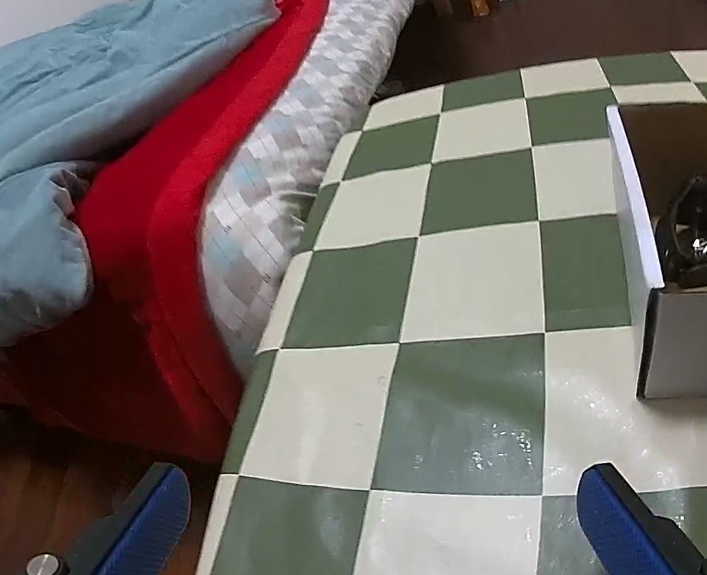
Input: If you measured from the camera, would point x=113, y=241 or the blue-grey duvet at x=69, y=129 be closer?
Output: point x=113, y=241
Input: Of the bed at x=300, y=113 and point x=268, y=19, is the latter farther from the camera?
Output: yes
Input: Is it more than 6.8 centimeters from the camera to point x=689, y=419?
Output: yes
